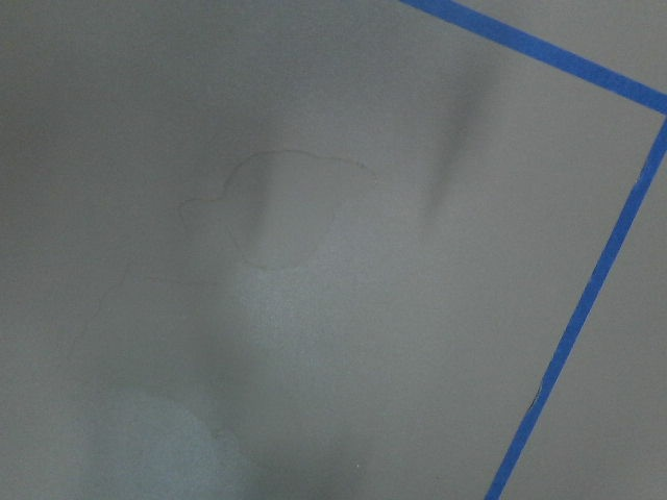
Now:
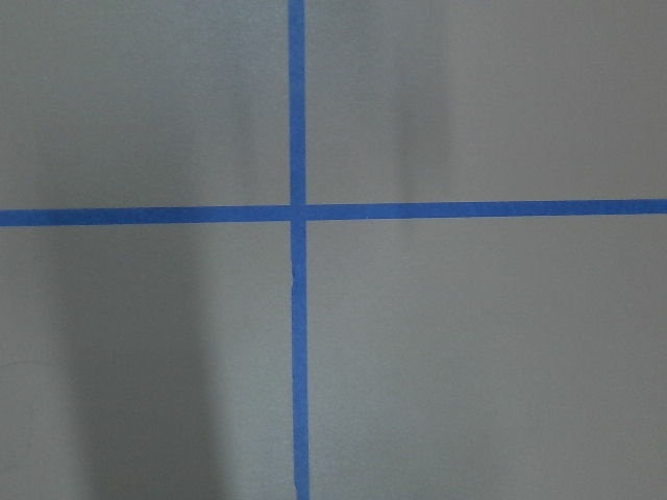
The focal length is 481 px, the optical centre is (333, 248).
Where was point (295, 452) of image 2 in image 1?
[555, 349]
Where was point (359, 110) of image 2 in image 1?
out of view
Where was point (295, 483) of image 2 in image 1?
[540, 378]
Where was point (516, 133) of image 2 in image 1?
out of view
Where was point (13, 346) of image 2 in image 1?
[344, 139]
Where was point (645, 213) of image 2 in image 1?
out of view
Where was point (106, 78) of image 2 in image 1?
out of view
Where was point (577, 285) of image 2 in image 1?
out of view
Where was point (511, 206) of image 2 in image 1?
out of view
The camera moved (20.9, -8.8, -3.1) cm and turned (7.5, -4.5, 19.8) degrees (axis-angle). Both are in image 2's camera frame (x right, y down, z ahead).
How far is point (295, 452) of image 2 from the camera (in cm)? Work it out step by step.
Same point in image 1: (555, 349)
Lens distortion: small
Corrected for the turn = (555, 349) rotated by (-7.5, 4.5, -19.8) degrees = (643, 326)
Parallax in x = 643 - 295 = 348 px
Pixels from centre = 643 - 333 = 310 px
Depth = (focal length * move right - pixels from centre * move ahead) / parallax = (481 * 20.9 - 310 * (-3.1)) / 348 = (10052.9 - (-961)) / 348 = 11013.9 / 348 = 31.6 cm
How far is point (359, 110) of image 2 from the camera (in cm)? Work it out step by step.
Same point in image 1: out of view, so can't triangulate
Estimated depth: about 30.1 cm
